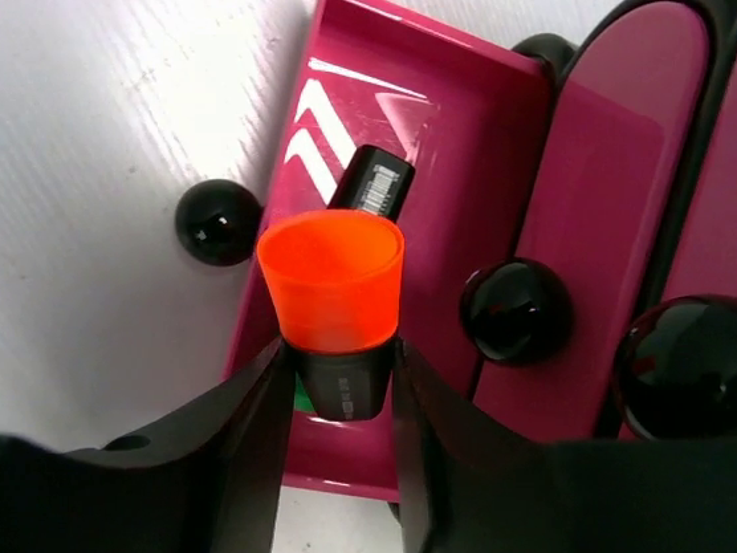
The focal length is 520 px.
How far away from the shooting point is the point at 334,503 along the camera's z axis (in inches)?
9.40

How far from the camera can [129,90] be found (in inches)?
7.38

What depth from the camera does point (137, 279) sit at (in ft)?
0.646

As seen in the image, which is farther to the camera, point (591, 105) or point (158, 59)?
point (158, 59)

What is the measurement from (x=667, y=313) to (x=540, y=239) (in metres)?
0.069

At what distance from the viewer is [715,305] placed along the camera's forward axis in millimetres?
88

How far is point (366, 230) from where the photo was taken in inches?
4.75

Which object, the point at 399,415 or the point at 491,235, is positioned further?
the point at 491,235

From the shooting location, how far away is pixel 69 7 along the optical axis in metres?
0.178

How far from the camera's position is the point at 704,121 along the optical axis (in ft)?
0.379

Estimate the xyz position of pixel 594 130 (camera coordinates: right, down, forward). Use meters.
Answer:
(0.064, -0.041, 0.147)

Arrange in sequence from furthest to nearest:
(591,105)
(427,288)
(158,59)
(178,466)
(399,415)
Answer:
1. (427,288)
2. (158,59)
3. (591,105)
4. (399,415)
5. (178,466)

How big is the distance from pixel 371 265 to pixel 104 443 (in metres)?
0.154

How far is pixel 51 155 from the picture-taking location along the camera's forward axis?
0.598ft

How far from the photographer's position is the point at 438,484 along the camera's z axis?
0.217ft

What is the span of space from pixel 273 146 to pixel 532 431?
14.1 cm

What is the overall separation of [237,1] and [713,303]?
0.186m

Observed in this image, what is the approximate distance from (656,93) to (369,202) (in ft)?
0.329

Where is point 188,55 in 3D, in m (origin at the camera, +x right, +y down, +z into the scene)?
(-0.066, -0.082, 0.192)

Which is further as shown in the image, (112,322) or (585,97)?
(112,322)

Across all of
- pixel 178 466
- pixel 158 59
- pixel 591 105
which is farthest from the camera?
pixel 158 59

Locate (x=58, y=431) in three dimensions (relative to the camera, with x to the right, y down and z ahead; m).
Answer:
(-0.119, 0.060, 0.195)
